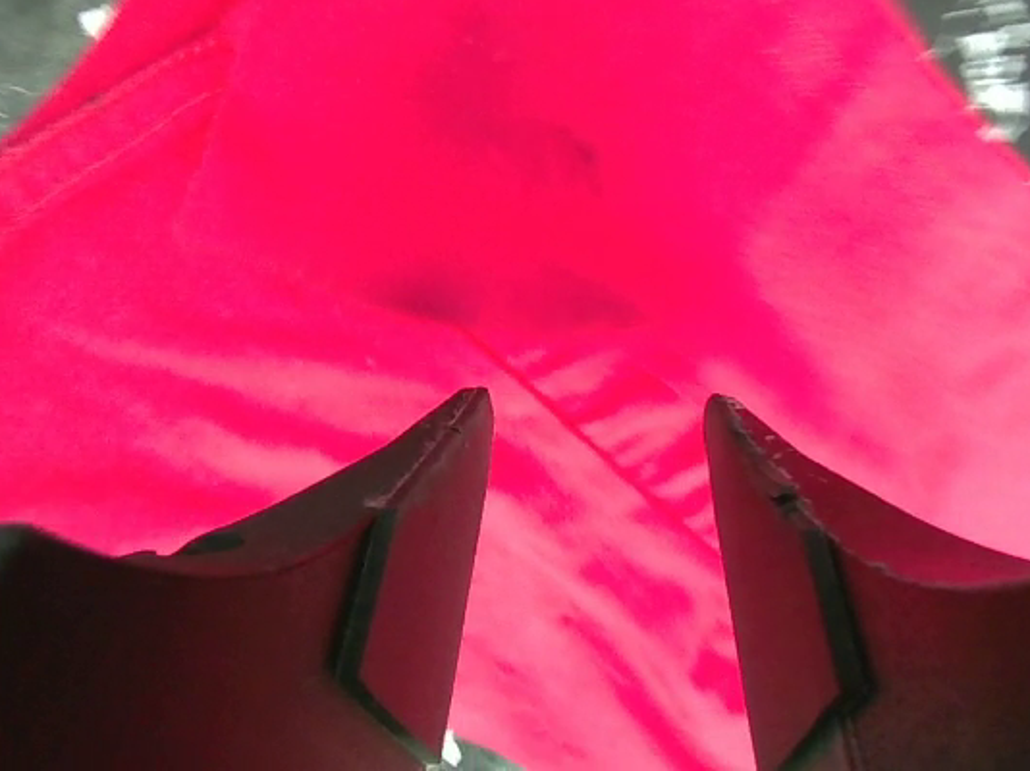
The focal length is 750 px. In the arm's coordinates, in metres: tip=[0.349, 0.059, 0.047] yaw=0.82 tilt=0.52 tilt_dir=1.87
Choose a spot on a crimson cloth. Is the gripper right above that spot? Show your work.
Crimson cloth: pixel (575, 130)
Where the gripper would land: (558, 338)
Offset right in the picture ~ 0.005 m
Offset up in the picture ~ 0.049 m
Picture right, in the arm's axes = (cos(yaw), sin(yaw)) = (cos(0.82), sin(0.82)) = (0.682, 0.731)
Picture up, in the arm's axes = (-sin(yaw), cos(yaw)) = (-0.731, 0.682)
Move = offset right * picture right + offset up * picture up = 0.005 * (0.682, 0.731) + 0.049 * (-0.731, 0.682) = (-0.032, 0.037) m
New position = tip + move = (0.349, 0.059) + (-0.032, 0.037) = (0.317, 0.096) m
Length of the move = sqrt((-0.032)**2 + 0.037**2) = 0.049 m
Lined up (within 0.02 m)? 0.049 >= 0.02, so no
